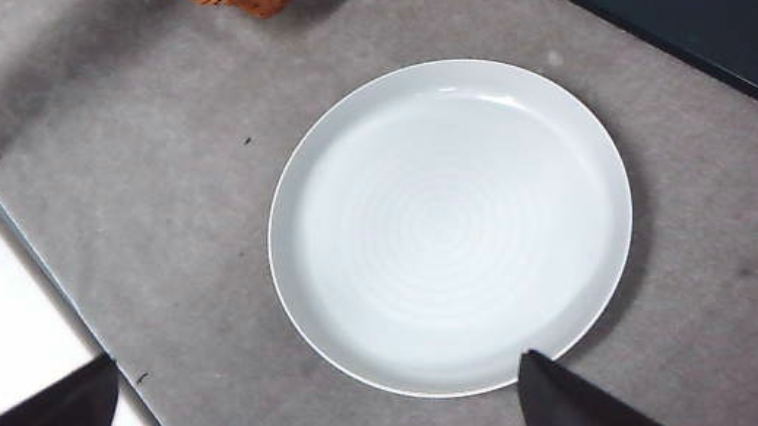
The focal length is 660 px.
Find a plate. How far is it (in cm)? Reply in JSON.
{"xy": [450, 221], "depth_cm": 35.0}
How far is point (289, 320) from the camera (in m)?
0.37
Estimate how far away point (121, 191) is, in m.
0.44
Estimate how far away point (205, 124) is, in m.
0.44
